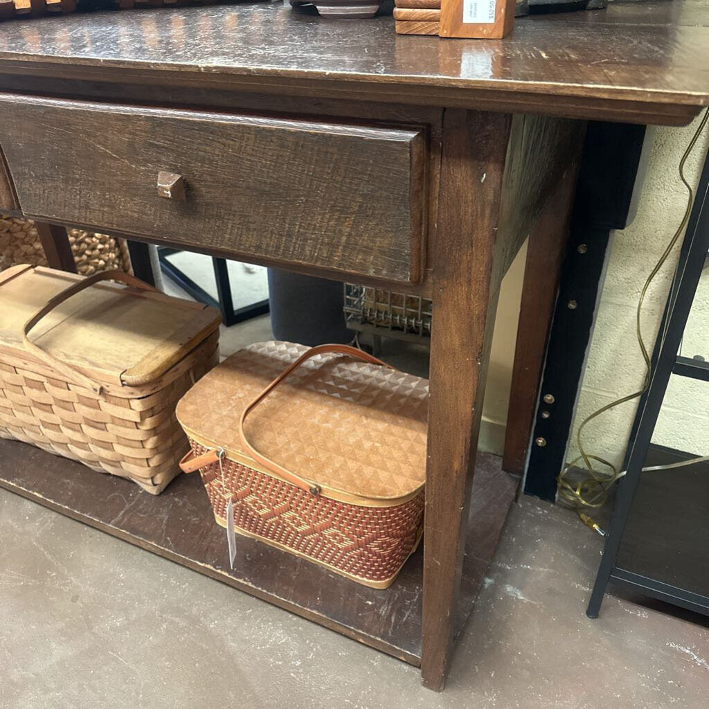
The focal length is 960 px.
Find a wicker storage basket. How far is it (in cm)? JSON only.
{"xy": [318, 444], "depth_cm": 138.0}
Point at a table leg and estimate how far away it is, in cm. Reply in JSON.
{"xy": [460, 361], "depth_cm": 109.5}
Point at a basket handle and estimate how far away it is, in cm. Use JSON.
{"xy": [271, 387], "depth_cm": 145.0}
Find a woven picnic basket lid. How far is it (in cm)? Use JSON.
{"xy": [317, 419], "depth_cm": 142.0}
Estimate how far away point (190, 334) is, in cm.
155.7
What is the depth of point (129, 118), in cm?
111.0
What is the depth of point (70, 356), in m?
1.50
